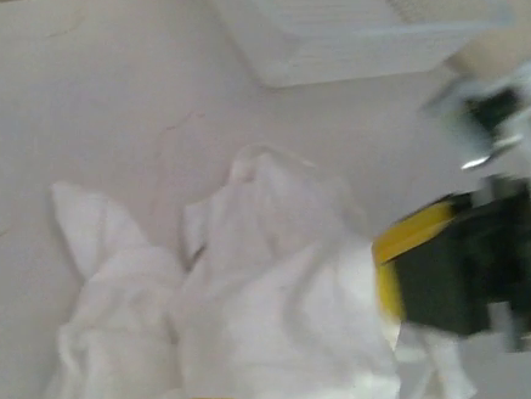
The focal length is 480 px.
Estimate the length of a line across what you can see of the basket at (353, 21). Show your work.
Actual size: about 33.5 cm
Opposite edges: (224, 21), (509, 21)
Size in pixels = 509 - 224 = 285 px
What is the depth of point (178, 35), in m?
0.561
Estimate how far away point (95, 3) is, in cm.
55.5
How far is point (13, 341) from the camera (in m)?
0.341
